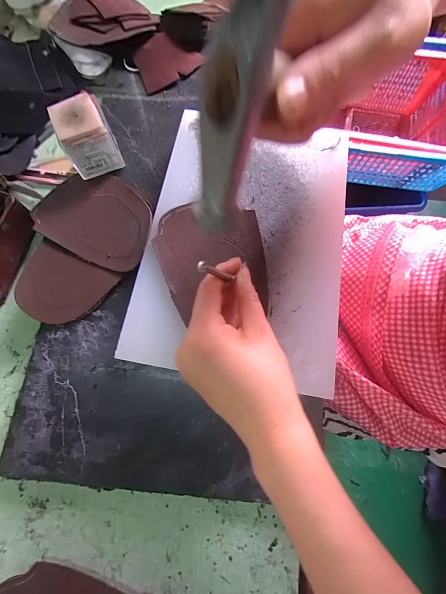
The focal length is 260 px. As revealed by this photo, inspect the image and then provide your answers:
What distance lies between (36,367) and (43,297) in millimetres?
71

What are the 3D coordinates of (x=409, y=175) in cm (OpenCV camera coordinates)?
(42.8, -27.9, 60.1)

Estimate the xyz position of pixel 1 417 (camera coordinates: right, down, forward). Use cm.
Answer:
(-23.3, 12.7, 27.4)

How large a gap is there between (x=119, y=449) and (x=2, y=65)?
1.762 ft

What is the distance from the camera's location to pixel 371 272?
0.326 meters

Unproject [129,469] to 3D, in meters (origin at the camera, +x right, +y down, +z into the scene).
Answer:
(-0.085, 0.158, 0.239)

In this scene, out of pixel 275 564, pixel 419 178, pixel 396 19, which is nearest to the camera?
pixel 396 19

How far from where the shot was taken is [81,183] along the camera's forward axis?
1.047 ft

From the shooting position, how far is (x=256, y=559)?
0.239 m

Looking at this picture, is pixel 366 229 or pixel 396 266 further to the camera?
pixel 366 229

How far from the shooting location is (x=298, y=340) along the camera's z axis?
0.241m

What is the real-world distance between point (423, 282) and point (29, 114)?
559 mm

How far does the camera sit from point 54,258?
284mm

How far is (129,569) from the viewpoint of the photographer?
0.238 meters

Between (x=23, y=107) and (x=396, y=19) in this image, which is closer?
(x=396, y=19)

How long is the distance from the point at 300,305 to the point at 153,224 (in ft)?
0.553

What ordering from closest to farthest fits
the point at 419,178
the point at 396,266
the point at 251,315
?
1. the point at 251,315
2. the point at 396,266
3. the point at 419,178

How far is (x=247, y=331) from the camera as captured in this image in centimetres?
18.6

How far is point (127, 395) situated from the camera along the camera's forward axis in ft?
0.839

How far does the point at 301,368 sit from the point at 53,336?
250 mm

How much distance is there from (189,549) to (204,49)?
59.9 cm

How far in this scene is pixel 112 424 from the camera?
0.249 m

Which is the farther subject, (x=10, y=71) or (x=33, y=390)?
(x=10, y=71)
